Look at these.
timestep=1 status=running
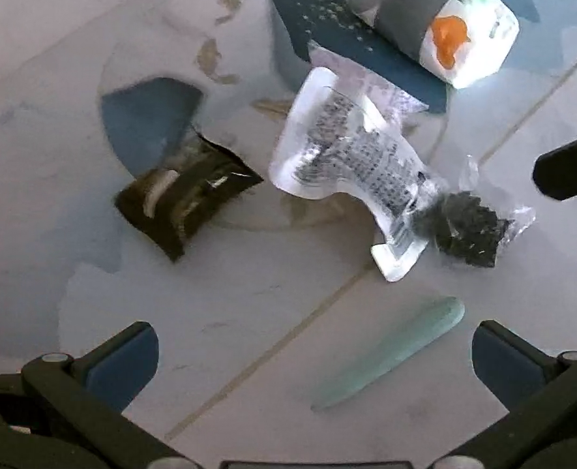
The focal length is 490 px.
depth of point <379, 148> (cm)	24.3
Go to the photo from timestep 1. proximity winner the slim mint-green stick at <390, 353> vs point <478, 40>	slim mint-green stick at <390, 353>
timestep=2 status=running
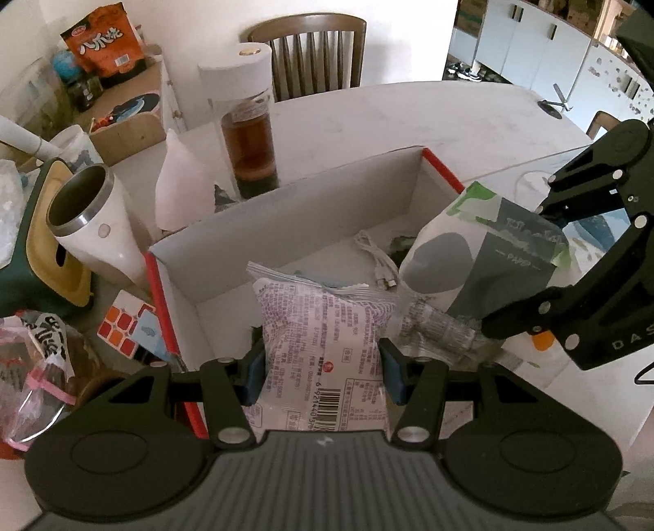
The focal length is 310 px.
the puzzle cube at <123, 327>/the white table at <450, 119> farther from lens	white table
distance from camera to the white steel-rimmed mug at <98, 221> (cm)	22.3
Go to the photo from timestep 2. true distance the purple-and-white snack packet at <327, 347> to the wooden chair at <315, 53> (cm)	113.0
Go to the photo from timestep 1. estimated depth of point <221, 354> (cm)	23.8
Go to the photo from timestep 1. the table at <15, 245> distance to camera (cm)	25.5
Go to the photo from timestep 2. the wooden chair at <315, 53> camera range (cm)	88.9
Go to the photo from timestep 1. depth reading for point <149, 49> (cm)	32.8
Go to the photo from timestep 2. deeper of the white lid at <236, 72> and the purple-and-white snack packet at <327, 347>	white lid
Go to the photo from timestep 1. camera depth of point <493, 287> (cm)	25.7
